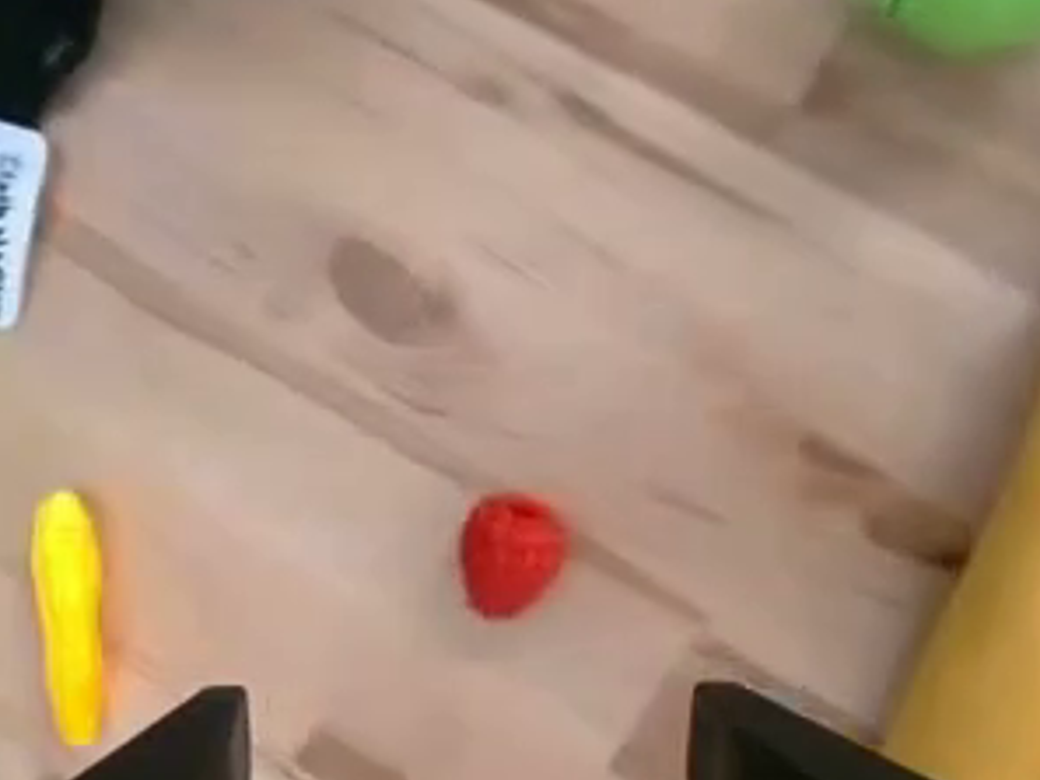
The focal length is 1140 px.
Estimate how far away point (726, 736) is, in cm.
9.4
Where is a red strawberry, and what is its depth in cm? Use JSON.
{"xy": [512, 554], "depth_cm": 24.7}
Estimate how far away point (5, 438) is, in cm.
29.5
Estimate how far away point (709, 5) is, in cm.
23.3
